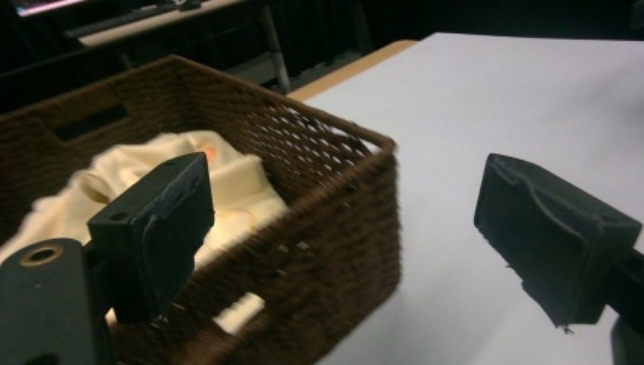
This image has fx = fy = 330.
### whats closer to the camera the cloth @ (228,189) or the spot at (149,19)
The cloth @ (228,189), I think.

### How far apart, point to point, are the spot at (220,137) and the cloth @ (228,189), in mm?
Best guess: 117 mm.

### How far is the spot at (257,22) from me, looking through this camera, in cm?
About 191.5 cm.

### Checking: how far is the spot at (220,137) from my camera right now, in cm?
The spot at (220,137) sits about 40.6 cm away.

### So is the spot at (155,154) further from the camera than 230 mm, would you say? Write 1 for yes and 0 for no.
1

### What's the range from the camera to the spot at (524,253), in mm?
Roughly 81 mm.

